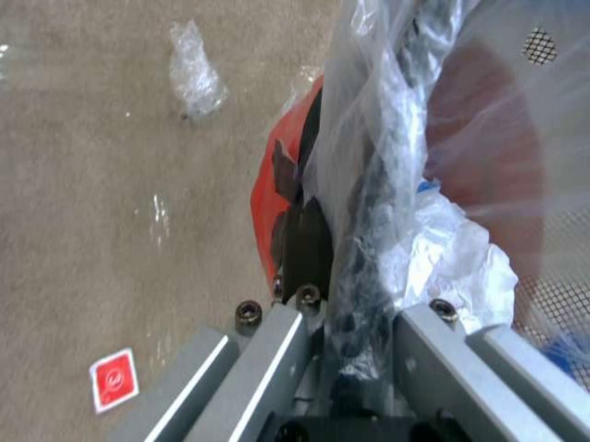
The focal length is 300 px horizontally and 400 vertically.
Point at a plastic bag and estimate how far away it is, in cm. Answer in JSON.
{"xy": [197, 85], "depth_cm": 43.7}
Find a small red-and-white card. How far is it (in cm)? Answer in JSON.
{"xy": [114, 376], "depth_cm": 40.1}
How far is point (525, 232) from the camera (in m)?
0.211
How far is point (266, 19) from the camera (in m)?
0.572
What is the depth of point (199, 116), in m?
0.458
